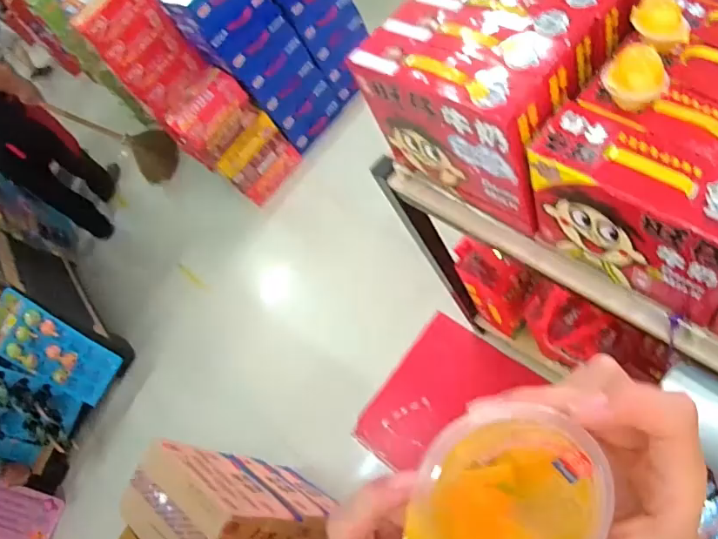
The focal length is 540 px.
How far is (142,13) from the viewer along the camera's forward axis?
166.3cm

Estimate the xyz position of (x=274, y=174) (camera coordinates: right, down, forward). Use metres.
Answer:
(-0.352, -0.374, 2.138)

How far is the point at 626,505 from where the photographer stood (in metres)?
0.178

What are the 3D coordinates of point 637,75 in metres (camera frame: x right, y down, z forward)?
(0.294, -0.215, 0.498)

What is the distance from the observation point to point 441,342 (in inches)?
59.89

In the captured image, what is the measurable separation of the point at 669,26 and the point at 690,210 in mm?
252

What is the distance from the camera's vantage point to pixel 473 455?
169mm

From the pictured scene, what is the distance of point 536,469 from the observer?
0.165 m

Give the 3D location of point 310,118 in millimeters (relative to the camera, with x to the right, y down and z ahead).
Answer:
(-212, -604, 2122)

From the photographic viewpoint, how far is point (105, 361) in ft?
6.221

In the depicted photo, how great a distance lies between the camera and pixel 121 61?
1698 millimetres

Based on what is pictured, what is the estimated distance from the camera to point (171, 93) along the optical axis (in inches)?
74.72

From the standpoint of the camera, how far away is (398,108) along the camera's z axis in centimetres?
71.1
